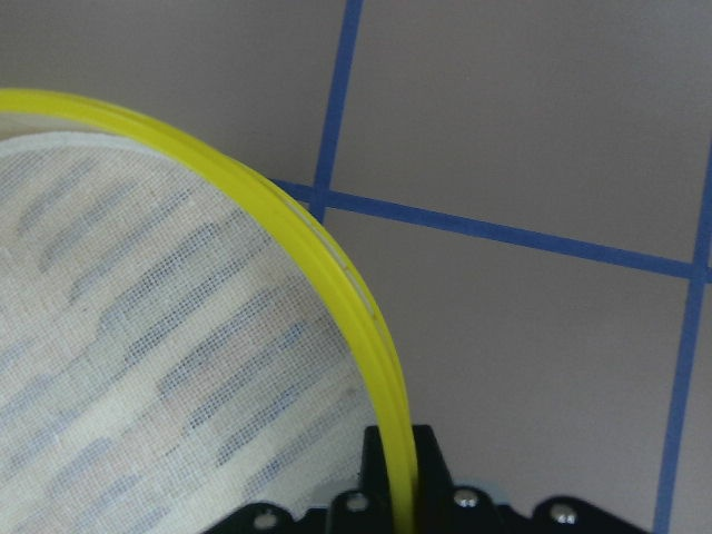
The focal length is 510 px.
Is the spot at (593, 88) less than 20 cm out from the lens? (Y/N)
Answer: N
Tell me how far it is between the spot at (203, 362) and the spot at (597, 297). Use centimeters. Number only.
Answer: 24.3
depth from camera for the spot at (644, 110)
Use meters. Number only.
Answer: 0.315
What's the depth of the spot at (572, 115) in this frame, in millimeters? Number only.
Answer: 313
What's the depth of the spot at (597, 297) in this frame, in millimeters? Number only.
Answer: 308
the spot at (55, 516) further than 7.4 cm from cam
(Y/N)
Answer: Y
